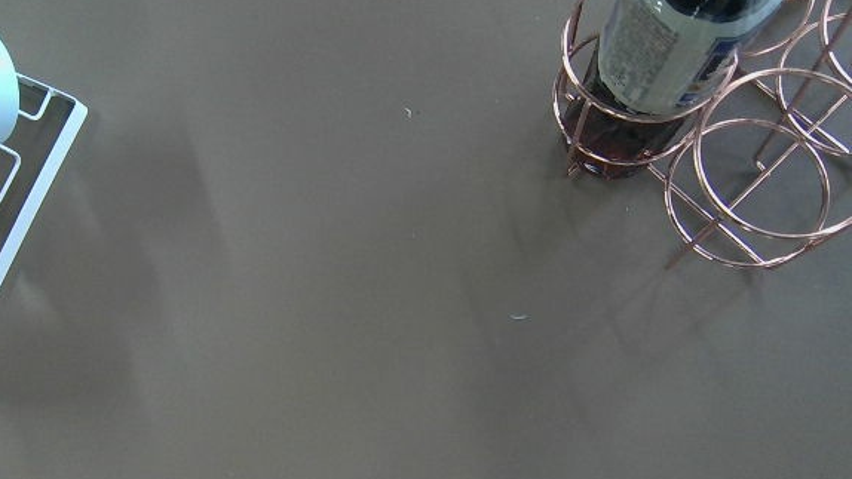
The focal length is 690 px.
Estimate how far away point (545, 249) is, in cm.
45.6
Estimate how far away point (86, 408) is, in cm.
49.2
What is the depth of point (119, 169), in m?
0.512
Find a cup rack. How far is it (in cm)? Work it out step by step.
Pixel: (760, 101)
Edges: (557, 123), (826, 123)
Size in the image = 826 - 557 = 269 px
True size ≈ 17.5 cm
Depth = focal length · true size / size in the image = 690 · 17.5 / 269 = 44.9 cm
